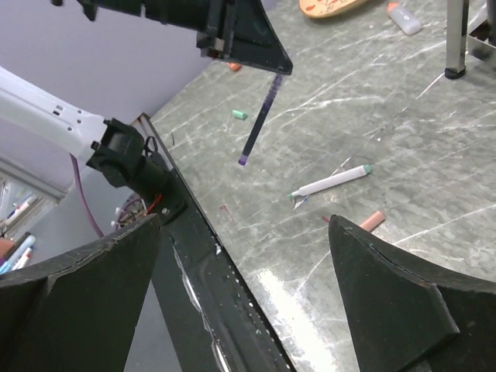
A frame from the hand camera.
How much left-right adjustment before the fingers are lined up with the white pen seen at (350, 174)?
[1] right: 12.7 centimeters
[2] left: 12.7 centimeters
1
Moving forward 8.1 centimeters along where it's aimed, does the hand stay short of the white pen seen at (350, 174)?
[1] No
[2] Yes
2
